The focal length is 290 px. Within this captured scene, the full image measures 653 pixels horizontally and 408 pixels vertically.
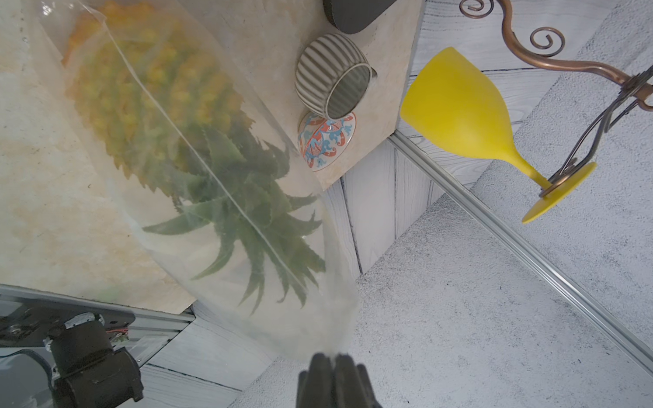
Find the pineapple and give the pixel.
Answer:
(153, 92)

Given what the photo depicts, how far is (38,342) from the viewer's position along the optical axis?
410mm

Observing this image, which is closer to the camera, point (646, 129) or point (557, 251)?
point (646, 129)

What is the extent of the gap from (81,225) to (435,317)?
735 millimetres

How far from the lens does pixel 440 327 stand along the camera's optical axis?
0.74 meters

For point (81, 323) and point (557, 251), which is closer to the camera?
point (81, 323)

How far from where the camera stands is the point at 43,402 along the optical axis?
527 mm

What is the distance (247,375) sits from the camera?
2.816 ft

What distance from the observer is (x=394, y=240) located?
2.631ft

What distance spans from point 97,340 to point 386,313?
1.943ft

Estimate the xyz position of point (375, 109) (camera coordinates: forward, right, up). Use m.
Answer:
(0.670, 0.114, 0.202)

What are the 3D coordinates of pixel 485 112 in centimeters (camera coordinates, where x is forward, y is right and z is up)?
(26.2, 14.2, 7.7)

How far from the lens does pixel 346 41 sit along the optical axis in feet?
1.26

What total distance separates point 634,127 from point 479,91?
15.93 inches

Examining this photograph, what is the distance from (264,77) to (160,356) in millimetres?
625

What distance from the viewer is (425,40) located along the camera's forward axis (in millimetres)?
557

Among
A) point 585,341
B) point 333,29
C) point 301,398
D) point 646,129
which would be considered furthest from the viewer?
point 585,341

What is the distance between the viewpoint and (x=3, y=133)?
0.24m
